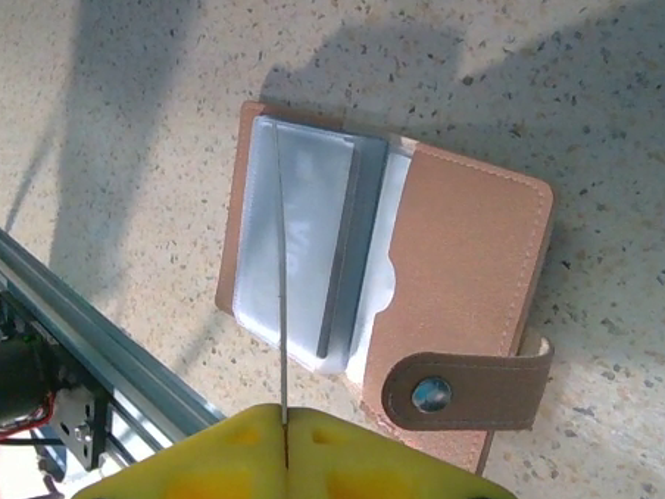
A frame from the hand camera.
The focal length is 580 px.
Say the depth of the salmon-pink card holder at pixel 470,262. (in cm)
17.4
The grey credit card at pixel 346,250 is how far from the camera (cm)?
22.0
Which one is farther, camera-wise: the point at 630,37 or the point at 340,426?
point at 630,37
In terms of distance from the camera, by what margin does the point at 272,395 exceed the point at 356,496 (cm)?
20.8
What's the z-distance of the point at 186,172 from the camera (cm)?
30.6
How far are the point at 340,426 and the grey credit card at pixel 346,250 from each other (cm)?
13.9
